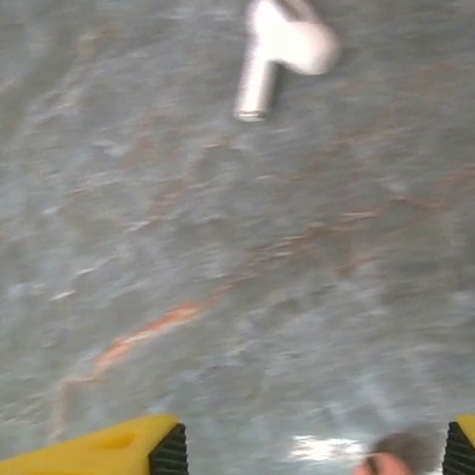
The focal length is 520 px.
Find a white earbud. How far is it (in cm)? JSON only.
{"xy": [289, 35], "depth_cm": 12.7}
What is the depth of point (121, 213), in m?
0.17
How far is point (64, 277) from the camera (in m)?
0.19
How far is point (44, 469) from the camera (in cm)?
7.0
